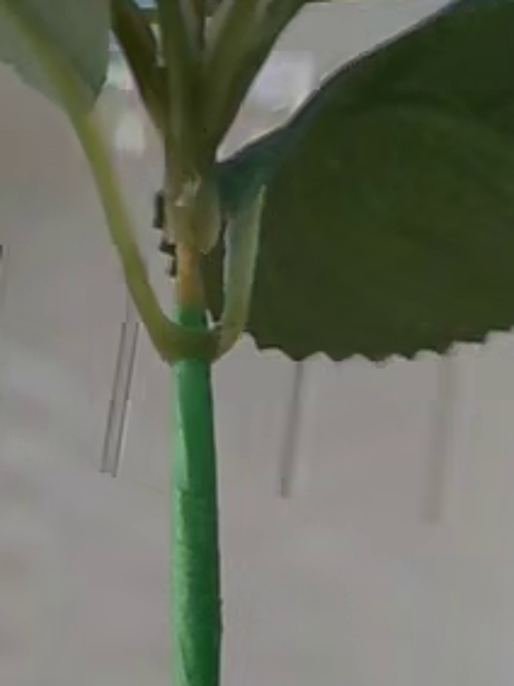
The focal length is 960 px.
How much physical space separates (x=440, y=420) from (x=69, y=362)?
4.89 inches

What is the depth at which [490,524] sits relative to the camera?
1.010ft

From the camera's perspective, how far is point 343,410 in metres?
0.32

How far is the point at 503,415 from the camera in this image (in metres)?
0.31

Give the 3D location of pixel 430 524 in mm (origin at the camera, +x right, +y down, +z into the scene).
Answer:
(56, 59, 308)

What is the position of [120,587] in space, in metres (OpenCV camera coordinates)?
(-0.044, 0.080, 0.302)

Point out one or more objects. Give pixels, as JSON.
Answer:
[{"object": "blue flower", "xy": [197, 595]}]

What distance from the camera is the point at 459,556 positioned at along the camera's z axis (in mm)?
306

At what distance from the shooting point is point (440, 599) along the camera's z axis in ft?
1.00

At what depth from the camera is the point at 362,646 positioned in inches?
11.86

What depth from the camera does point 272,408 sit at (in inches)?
12.40

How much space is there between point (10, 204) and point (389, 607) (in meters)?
0.18

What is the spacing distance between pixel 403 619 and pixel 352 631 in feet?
0.06

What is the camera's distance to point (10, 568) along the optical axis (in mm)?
303
